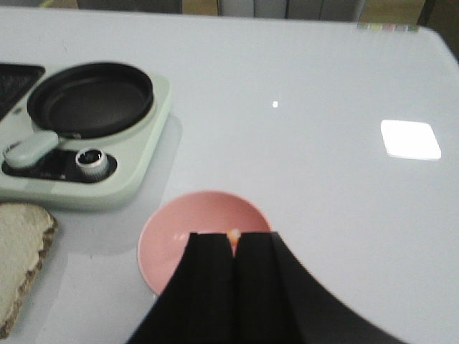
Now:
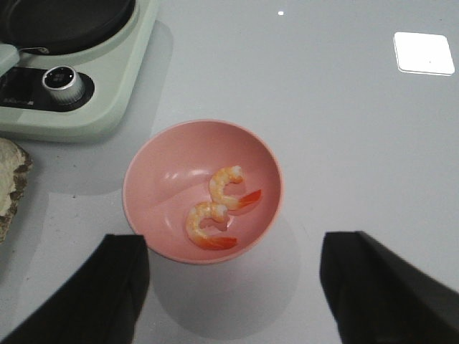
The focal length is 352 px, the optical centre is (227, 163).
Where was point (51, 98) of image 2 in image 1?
[82, 173]
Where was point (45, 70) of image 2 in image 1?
[77, 151]
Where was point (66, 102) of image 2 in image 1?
[93, 176]
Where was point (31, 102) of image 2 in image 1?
[63, 176]
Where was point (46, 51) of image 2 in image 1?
[79, 136]
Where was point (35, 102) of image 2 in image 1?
[67, 176]
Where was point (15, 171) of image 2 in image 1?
[44, 232]
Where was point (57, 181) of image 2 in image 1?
[76, 244]
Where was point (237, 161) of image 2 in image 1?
[235, 225]
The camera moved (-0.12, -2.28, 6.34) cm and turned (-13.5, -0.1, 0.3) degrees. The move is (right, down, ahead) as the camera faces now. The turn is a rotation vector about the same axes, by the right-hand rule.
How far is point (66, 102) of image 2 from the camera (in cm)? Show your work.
Match in image 1: (93, 176)
Lens distortion: small
With the camera's turn undone = (93, 176) rotated by (13.5, 0.1, -0.3) degrees = (91, 93)
Parallax in x = 91 - 66 = 25 px
Pixels from centre = 91 - 227 = -136 px
Depth = (focal length × move right - pixels from centre × move ahead) / parallax = (352 × (-0.12) - (-136) × 6.34) / 25 = (-42.24 - (-862.24)) / 25 = 820 / 25 = 32.8 cm
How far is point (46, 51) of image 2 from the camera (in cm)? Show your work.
Match in image 1: (79, 136)
Lens distortion: small
With the camera's turn undone = (79, 136) rotated by (13.5, 0.1, -0.3) degrees = (72, 50)
Parallax in x = 72 - 46 = 26 px
Pixels from centre = 72 - 227 = -155 px
Depth = (focal length × move right - pixels from centre × move ahead) / parallax = (352 × (-0.12) - (-155) × 6.34) / 26 = (-42.24 - (-982.7)) / 26 = 940.46 / 26 = 36.2 cm
